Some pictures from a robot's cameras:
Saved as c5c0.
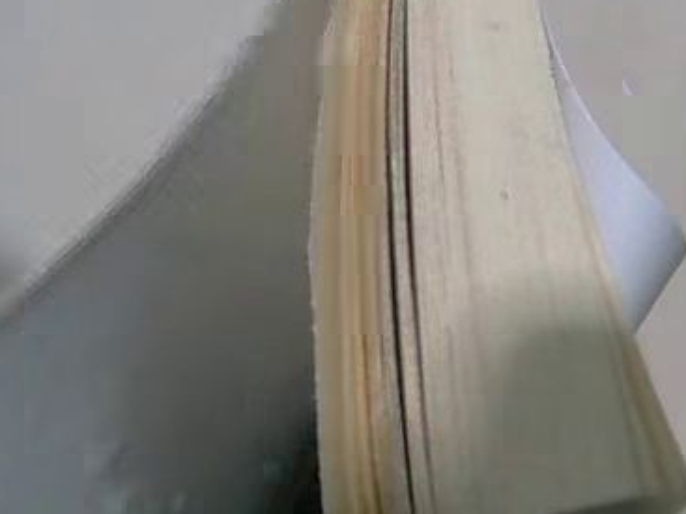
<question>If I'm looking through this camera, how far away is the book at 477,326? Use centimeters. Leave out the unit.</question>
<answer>6.2</answer>
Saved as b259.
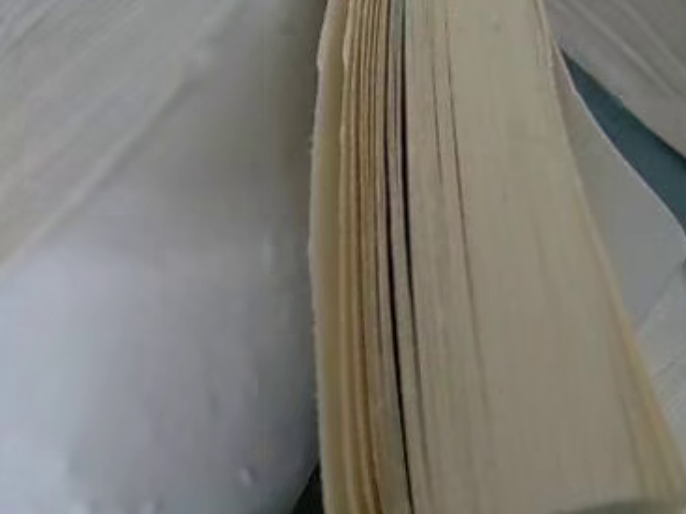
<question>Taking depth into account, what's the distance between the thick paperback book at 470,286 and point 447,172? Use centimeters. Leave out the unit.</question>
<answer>1.2</answer>
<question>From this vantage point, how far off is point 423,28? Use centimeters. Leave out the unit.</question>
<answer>7.8</answer>
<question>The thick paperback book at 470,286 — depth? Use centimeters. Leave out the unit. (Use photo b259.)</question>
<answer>6.4</answer>
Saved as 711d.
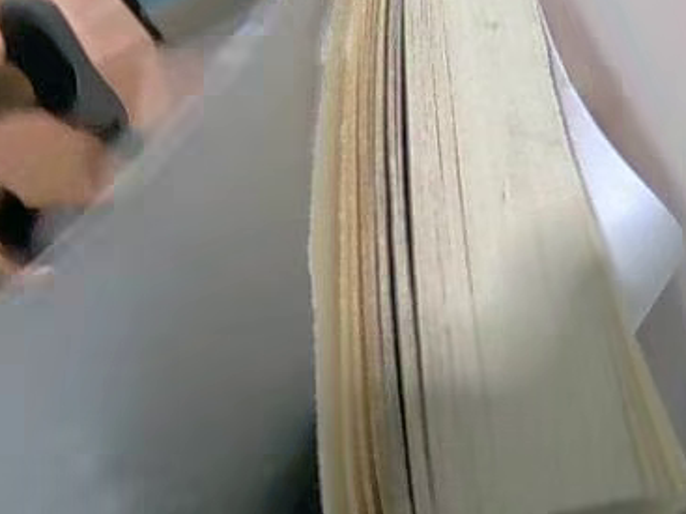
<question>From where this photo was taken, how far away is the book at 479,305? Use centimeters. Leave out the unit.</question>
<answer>6.4</answer>
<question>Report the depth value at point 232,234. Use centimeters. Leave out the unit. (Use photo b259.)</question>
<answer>7.9</answer>
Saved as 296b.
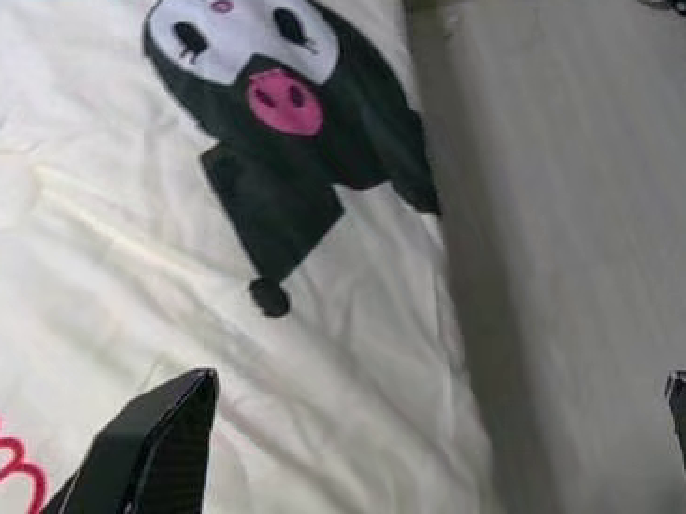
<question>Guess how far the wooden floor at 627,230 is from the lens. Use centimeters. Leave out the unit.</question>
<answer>86.8</answer>
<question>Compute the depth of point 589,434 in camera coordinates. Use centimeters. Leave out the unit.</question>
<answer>74.1</answer>
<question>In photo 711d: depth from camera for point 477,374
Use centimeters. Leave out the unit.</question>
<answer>6.1</answer>
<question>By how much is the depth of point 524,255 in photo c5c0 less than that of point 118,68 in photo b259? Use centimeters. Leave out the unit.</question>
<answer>57.9</answer>
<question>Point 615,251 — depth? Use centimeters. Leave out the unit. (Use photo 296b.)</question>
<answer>85.5</answer>
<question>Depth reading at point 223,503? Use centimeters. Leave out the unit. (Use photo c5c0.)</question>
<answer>7.6</answer>
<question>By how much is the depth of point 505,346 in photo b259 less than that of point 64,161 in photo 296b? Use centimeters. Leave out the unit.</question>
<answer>25.4</answer>
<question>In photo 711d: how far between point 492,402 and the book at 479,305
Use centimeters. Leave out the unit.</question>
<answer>0.9</answer>
